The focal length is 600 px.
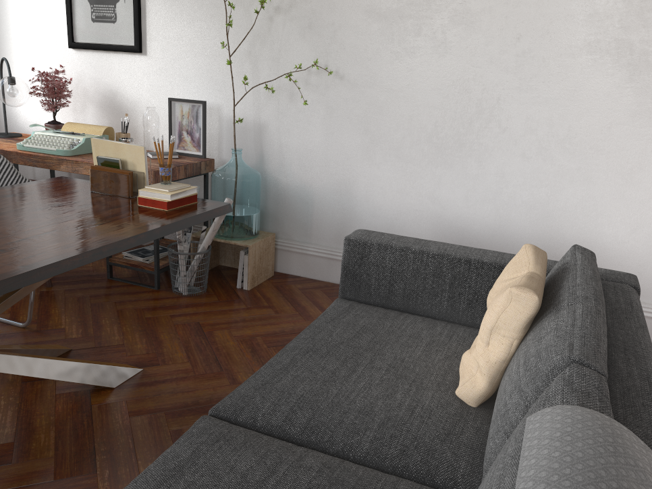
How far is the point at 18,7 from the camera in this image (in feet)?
14.8

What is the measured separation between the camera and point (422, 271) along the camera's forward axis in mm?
2616

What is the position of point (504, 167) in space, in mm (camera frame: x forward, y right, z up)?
(3444, 1027, 444)

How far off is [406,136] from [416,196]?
0.36 metres

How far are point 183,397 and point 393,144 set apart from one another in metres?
1.97

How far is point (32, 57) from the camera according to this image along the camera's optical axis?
15.0 feet

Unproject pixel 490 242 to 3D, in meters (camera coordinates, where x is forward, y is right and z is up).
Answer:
(3.58, 0.98, 0.01)

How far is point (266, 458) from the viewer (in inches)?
61.1

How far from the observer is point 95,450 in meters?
2.16

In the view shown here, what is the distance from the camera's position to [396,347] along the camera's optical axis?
2235 millimetres

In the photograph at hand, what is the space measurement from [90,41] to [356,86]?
2.03 metres

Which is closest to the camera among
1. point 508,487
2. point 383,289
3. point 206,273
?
point 508,487

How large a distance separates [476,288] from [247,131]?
211 centimetres

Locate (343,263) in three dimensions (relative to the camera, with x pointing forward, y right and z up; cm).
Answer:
(276, 8, -9)

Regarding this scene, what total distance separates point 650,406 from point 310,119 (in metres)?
2.83

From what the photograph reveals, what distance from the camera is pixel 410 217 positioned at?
3.73m

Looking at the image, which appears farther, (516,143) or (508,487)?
(516,143)

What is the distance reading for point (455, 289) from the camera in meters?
2.58

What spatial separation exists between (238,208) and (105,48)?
1.63 meters

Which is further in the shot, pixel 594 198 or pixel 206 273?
pixel 206 273

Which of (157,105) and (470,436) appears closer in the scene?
(470,436)

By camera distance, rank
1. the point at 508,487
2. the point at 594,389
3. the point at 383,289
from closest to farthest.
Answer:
1. the point at 508,487
2. the point at 594,389
3. the point at 383,289

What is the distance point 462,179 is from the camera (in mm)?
3553
